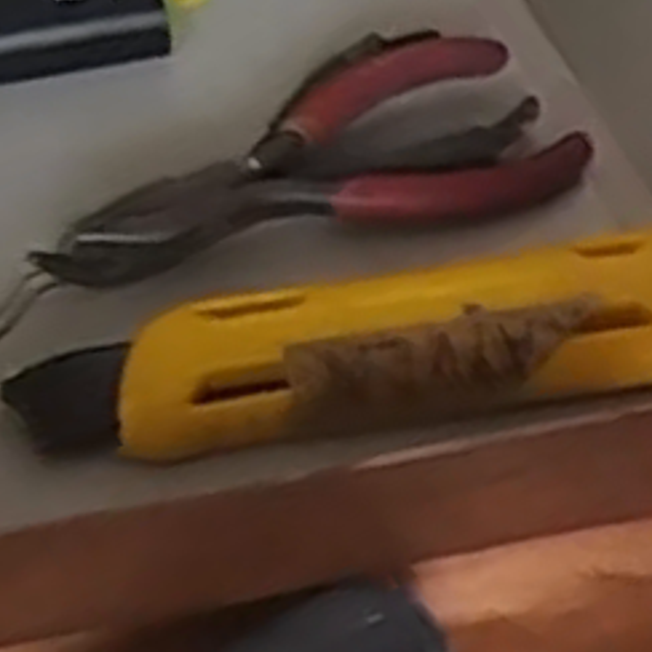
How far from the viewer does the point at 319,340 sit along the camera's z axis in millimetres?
295

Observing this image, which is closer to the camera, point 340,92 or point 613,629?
point 613,629

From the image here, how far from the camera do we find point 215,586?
0.227 metres

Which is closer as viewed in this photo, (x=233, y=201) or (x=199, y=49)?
(x=233, y=201)

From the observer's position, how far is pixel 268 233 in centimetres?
33.6

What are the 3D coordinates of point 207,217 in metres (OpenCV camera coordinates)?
(-0.024, -0.022, 0.325)

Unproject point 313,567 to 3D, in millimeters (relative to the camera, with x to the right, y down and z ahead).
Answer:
(-2, 33, 229)

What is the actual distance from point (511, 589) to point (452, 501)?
0.050 feet

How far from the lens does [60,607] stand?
0.224 meters

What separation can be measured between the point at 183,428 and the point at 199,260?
51 mm

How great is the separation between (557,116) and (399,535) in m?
0.158

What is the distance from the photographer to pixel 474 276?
0.307m

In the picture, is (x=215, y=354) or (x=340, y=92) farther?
(x=340, y=92)

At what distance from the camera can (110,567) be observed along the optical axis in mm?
229

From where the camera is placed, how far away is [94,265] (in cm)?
32.4

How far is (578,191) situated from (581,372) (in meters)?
0.069

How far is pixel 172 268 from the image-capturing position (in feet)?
1.089

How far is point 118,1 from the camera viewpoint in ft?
1.236

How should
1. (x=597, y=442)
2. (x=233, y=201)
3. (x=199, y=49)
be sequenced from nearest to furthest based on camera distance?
(x=597, y=442)
(x=233, y=201)
(x=199, y=49)

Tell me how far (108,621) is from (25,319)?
4.38 inches

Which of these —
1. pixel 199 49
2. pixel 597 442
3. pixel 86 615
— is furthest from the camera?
pixel 199 49

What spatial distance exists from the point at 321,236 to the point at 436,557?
121 millimetres

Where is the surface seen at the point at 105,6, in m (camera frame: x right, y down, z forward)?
(-0.051, -0.074, 0.376)
